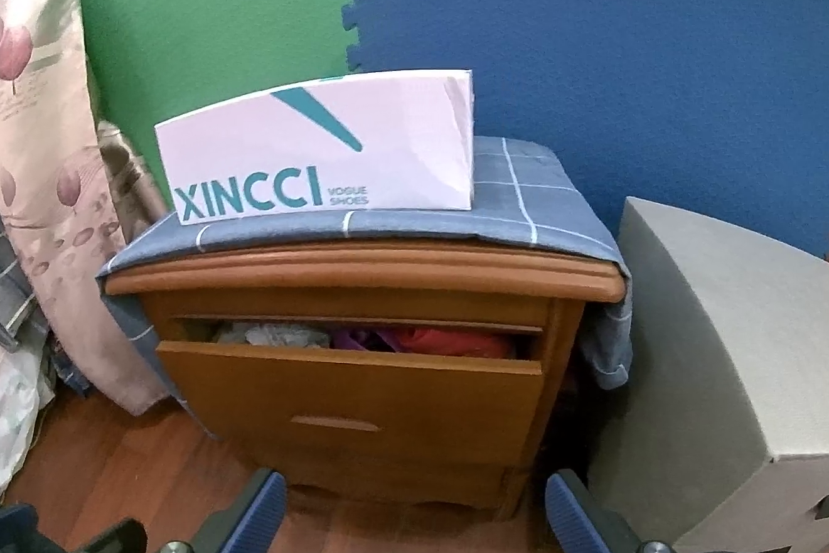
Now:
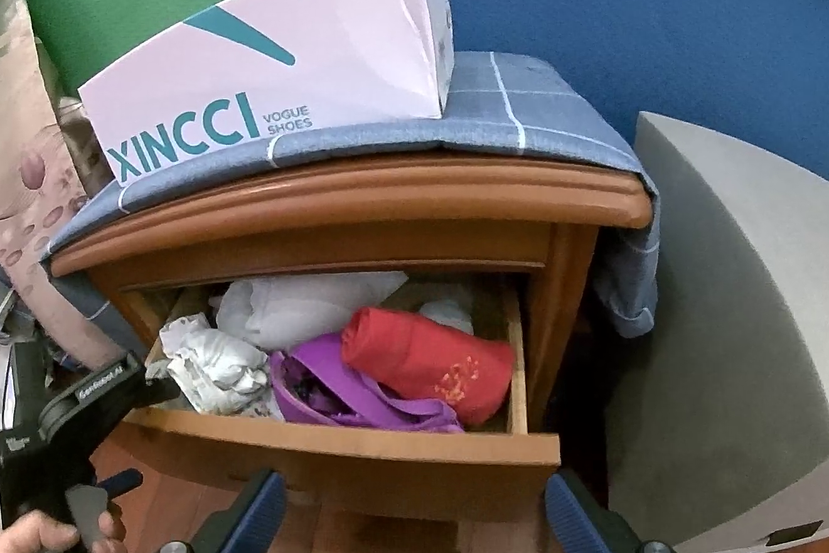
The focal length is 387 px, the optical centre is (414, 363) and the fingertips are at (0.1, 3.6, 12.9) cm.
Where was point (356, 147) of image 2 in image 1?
[414, 232]
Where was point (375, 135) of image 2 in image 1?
[428, 224]
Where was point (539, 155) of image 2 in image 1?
[546, 249]
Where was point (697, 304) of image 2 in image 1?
[666, 360]
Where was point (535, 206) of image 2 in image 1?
[541, 285]
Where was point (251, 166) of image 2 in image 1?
[329, 233]
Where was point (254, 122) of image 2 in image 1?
[319, 192]
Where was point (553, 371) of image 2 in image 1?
[545, 416]
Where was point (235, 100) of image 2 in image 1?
[306, 171]
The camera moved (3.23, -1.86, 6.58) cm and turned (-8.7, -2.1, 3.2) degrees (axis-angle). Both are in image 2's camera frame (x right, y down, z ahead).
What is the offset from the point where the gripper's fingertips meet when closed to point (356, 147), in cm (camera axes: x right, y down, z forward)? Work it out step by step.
Same point in image 1: (414, 232)
Lens distortion: too large to triangulate
Estimated depth ≈ 16.9 cm
Right of the camera ≈ -2.9 cm
Down from the camera ≈ -10.8 cm
Offset = (right, down, depth) - fingertips = (-2.9, -10.8, 16.9) - (0.1, 3.6, 12.9) = (-3.0, -14.4, 4.0) cm
Between the fingers? no
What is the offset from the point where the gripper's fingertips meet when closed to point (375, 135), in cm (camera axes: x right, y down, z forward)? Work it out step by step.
Same point in image 1: (428, 224)
Lens distortion: too large to triangulate
Estimated depth ≈ 16.6 cm
Right of the camera ≈ -1.9 cm
Down from the camera ≈ -11.3 cm
Offset = (right, down, depth) - fingertips = (-1.9, -11.3, 16.6) - (0.1, 3.6, 12.9) = (-2.0, -14.9, 3.7) cm
Between the fingers? no
